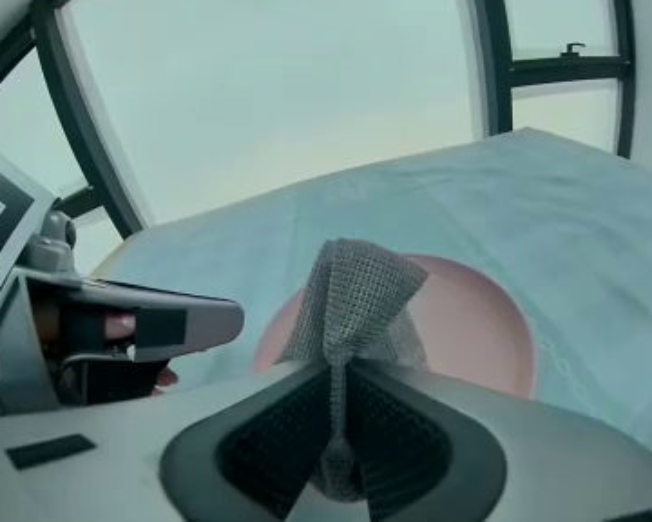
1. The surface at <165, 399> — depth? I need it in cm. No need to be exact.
I'd say 7cm.
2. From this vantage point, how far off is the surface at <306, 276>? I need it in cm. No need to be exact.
Approximately 40cm.
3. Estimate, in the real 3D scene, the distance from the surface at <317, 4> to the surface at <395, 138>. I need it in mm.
About 592mm apart.
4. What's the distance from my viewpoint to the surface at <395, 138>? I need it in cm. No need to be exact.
Depth: 101cm.
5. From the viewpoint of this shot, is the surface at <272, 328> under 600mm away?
yes
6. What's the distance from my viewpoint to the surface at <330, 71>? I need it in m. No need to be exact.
About 0.86m from the camera.
